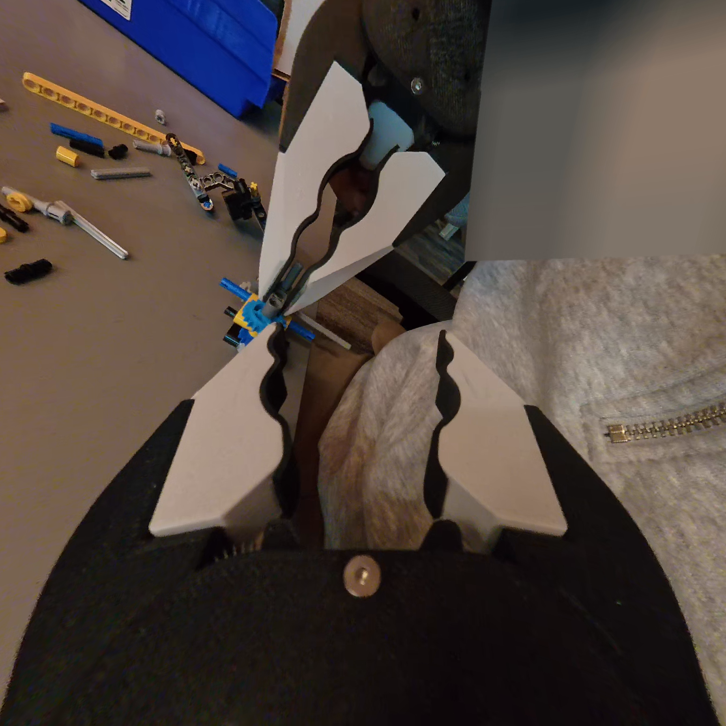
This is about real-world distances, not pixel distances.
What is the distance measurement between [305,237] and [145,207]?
0.436ft

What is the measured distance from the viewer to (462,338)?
0.210 meters

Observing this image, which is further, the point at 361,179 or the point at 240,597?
the point at 361,179

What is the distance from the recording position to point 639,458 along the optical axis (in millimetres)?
113

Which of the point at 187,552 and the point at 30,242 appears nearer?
the point at 187,552

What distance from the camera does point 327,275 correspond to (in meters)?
0.149

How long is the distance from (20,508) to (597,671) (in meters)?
0.146

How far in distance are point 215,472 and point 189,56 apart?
0.445 meters

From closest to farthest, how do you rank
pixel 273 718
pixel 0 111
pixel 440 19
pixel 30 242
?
pixel 273 718 → pixel 440 19 → pixel 30 242 → pixel 0 111

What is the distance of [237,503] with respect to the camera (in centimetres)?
6.5

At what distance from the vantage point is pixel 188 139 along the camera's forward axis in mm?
277

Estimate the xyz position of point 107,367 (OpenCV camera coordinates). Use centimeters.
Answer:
(-10.7, 0.2, 13.5)

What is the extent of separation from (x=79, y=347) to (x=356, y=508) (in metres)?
0.138

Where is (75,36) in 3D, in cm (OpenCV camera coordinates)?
(-23.7, -27.0, 26.2)

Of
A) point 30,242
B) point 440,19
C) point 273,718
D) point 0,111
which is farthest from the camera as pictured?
point 0,111

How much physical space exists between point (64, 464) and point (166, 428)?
0.202 feet

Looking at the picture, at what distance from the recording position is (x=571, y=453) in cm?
7.5

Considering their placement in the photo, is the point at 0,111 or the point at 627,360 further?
the point at 0,111

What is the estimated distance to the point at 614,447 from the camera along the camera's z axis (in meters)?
0.119

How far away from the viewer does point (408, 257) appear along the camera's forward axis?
2.398 metres

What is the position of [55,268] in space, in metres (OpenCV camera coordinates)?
(-0.139, -0.043, 0.146)

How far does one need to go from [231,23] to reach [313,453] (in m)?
0.405

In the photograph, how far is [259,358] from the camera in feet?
0.357
